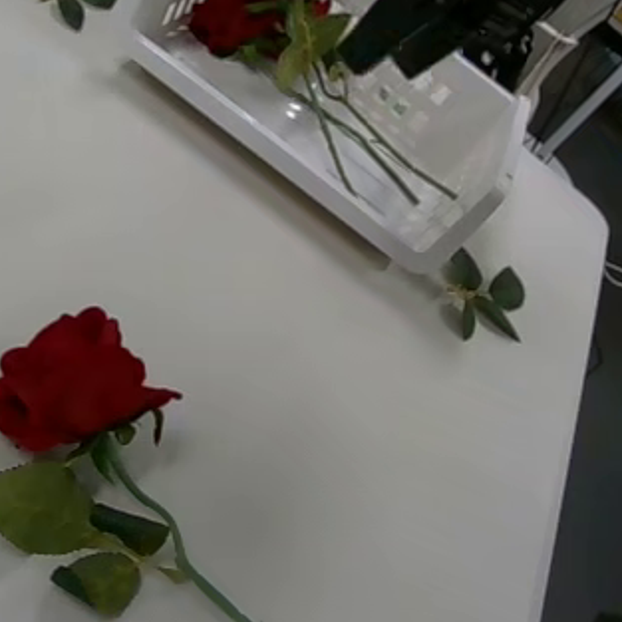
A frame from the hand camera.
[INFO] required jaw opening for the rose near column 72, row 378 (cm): 7.6
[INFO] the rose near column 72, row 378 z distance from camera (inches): 15.5
